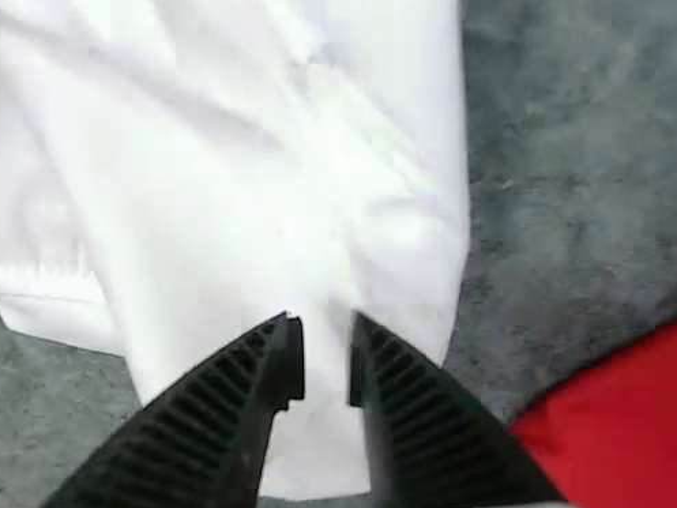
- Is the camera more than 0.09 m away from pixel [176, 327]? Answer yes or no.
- yes
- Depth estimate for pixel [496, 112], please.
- 0.147 m
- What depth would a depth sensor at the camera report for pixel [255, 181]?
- 0.145 m
